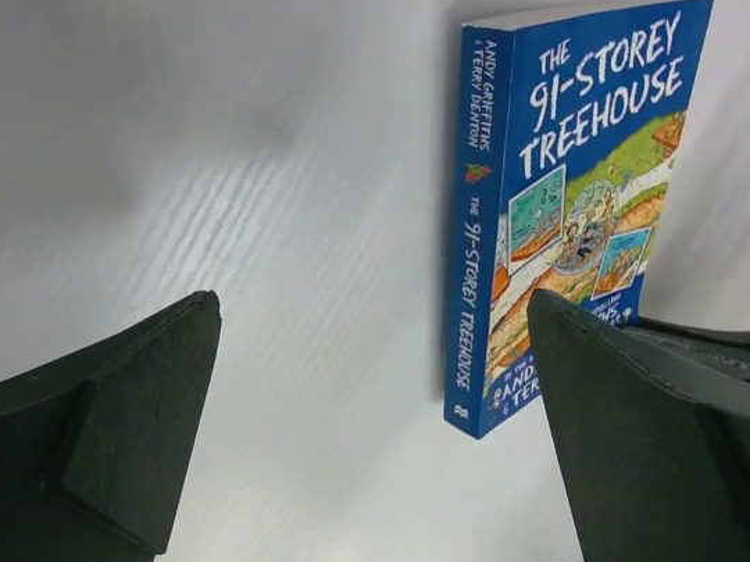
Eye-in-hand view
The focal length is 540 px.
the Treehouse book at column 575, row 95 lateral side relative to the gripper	right
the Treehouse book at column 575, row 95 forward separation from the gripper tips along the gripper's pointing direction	3.7 in
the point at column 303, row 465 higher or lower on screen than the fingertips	lower
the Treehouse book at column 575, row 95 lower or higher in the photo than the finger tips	higher
